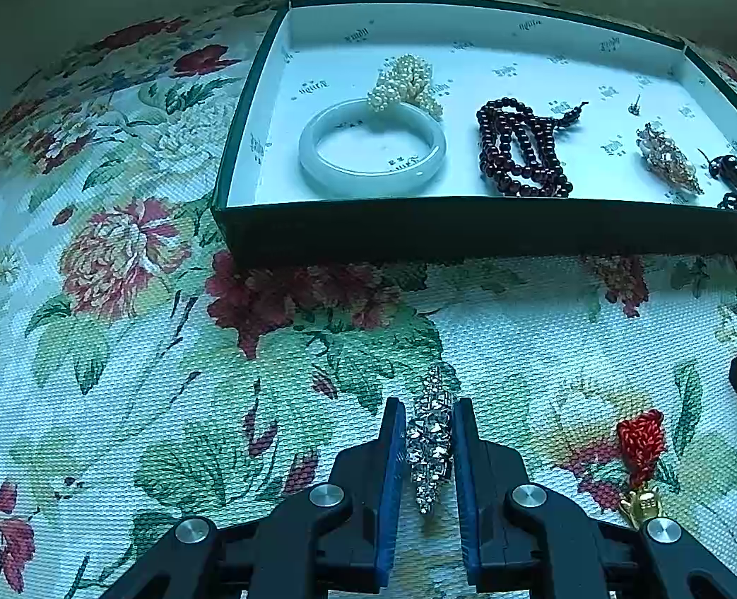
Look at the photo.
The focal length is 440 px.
* **the tray seen at (500, 234) distance from lens:** 6.1 inches
* **depth reading for the floral cloth seen at (111, 344):** 6.0 inches
* **the rhinestone brooch seen at (431, 439) observed depth:** 4.8 inches
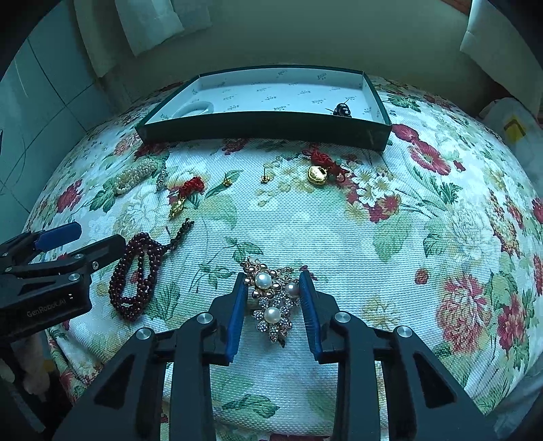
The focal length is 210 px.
* **the pearl flower brooch seen at (271, 299) distance from lens:** 4.3 inches
* **depth reading for the surface at (359, 78):** 11.0 inches
* **the dark green tray seen at (265, 127) observed depth:** 8.1 inches
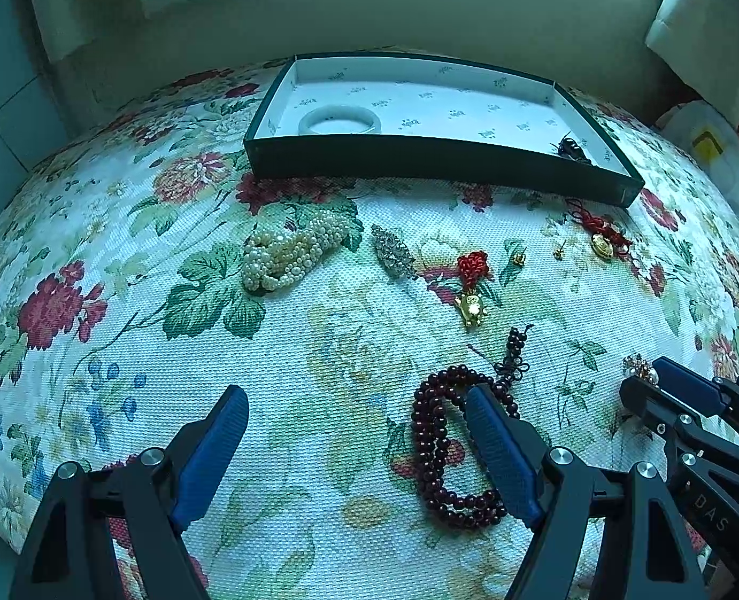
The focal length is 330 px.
* **the floral cloth seen at (90, 387) distance from lens:** 5.3 inches
* **depth reading for the silver brooch seen at (392, 250):** 7.0 inches
* **the red-knot gold charm seen at (468, 294) observed depth:** 6.7 inches
